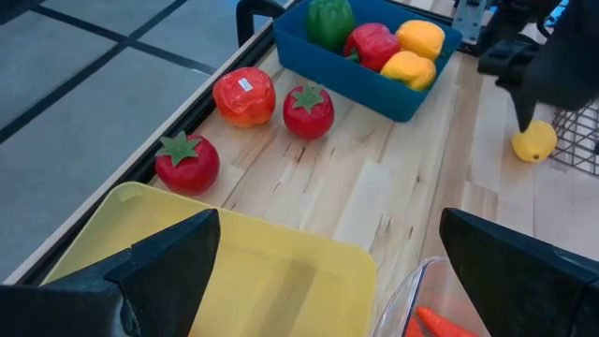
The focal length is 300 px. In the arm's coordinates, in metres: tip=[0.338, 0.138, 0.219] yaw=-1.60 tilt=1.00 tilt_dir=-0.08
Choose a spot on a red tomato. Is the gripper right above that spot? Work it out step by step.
Red tomato: at (309, 111)
Spot straight below the gripper: (296, 333)
Offset right in the image ≈ 0.010 m
Offset up in the image ≈ 0.230 m
Image right, in the arm's axes = (cos(yaw), sin(yaw)) = (cos(-1.60), sin(-1.60)) = (-0.029, -1.000)
Image up, in the arm's axes = (-sin(yaw), cos(yaw)) = (1.000, -0.029)
Move = offset right × image right + offset up × image up = 0.010 × (-0.029, -1.000) + 0.230 × (1.000, -0.029) = (0.230, -0.017) m
Target = tip + move = (0.338, 0.138) + (0.230, -0.017) = (0.568, 0.121) m
Distance to move = √(0.230² + (-0.017)²) = 0.231 m
Lined up (within 0.02 m)? 0.231 ≥ 0.02, so no
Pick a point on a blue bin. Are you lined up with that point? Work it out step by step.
Blue bin: at (379, 93)
Spot straight below the gripper: (296, 333)
Offset right in the image ≈ 0.112 m
Offset up in the image ≈ 0.296 m
Image right, in the arm's axes = (cos(yaw), sin(yaw)) = (cos(-1.60), sin(-1.60)) = (-0.029, -1.000)
Image up, in the arm's axes = (-sin(yaw), cos(yaw)) = (1.000, -0.029)
Move = offset right × image right + offset up × image up = 0.112 × (-0.029, -1.000) + 0.296 × (1.000, -0.029) = (0.293, -0.121) m
Target = tip + move = (0.338, 0.138) + (0.293, -0.121) = (0.631, 0.017) m
Distance to move = √(0.293² + (-0.121)²) = 0.317 m
Lined up (within 0.02 m)? 0.317 ≥ 0.02, so no
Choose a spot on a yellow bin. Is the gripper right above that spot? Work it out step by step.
Yellow bin: at (292, 282)
Spot straight below the gripper: (296, 333)
Offset right in the image ≈ -0.004 m
Offset up in the image ≈ 0.048 m
Image right, in the arm's axes = (cos(yaw), sin(yaw)) = (cos(-1.60), sin(-1.60)) = (-0.029, -1.000)
Image up, in the arm's axes = (-sin(yaw), cos(yaw)) = (1.000, -0.029)
Move = offset right × image right + offset up × image up = -0.004 × (-0.029, -1.000) + 0.048 × (1.000, -0.029) = (0.048, 0.003) m
Target = tip + move = (0.338, 0.138) + (0.048, 0.003) = (0.386, 0.141) m
Distance to move = √(0.048² + 0.003²) = 0.048 m
Lined up (within 0.02 m)? 0.048 ≥ 0.02, so no
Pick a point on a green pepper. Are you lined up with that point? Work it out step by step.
Green pepper: at (329, 22)
Spot straight below the gripper: (296, 333)
Offset right in the image ≈ 0.045 m
Offset up in the image ≈ 0.419 m
Image right, in the arm's axes = (cos(yaw), sin(yaw)) = (cos(-1.60), sin(-1.60)) = (-0.029, -1.000)
Image up, in the arm's axes = (-sin(yaw), cos(yaw)) = (1.000, -0.029)
Move = offset right × image right + offset up × image up = 0.045 × (-0.029, -1.000) + 0.419 × (1.000, -0.029) = (0.418, -0.057) m
Target = tip + move = (0.338, 0.138) + (0.418, -0.057) = (0.756, 0.081) m
Distance to move = √(0.418² + (-0.057)²) = 0.422 m
Lined up (within 0.02 m)? 0.422 ≥ 0.02, so no
